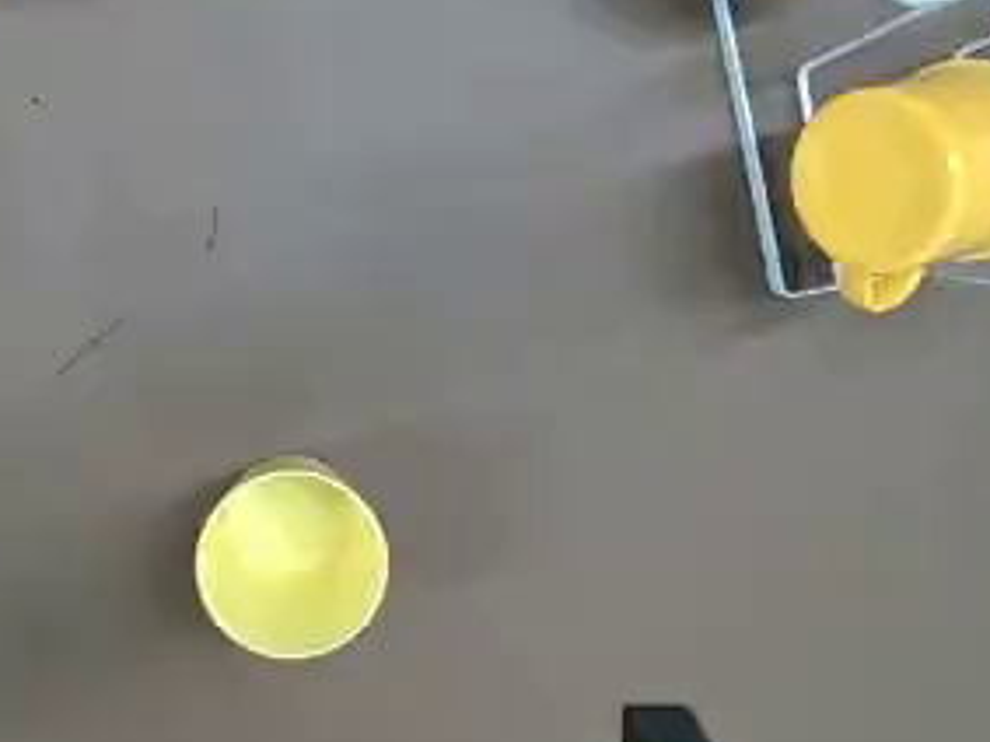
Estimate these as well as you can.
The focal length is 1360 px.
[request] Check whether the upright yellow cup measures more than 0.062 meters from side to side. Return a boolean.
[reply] True
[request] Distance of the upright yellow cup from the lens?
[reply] Somewhere near 0.609 meters.
